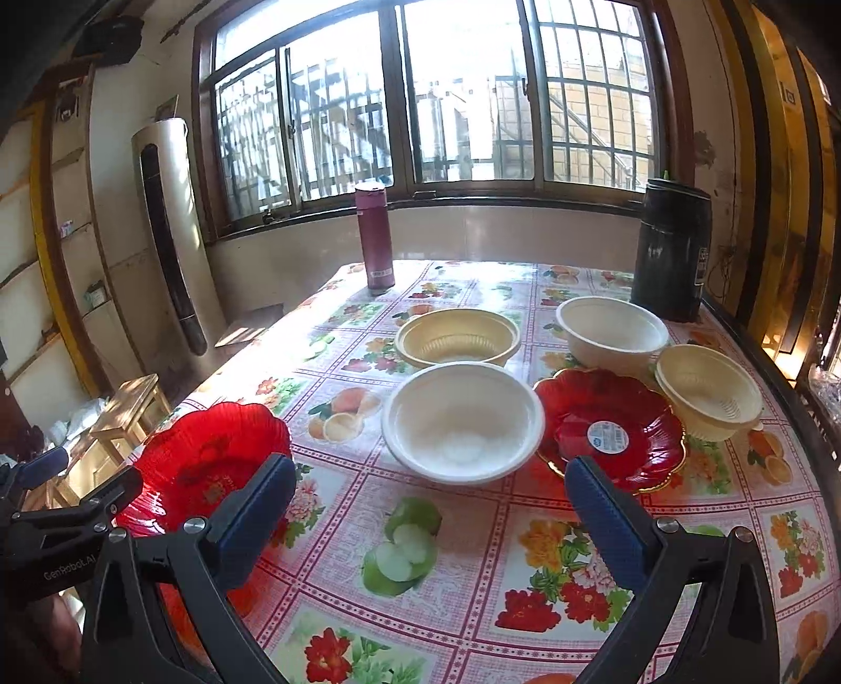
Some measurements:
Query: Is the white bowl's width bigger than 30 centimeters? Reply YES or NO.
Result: NO
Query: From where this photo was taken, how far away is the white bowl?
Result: 31.3 centimeters
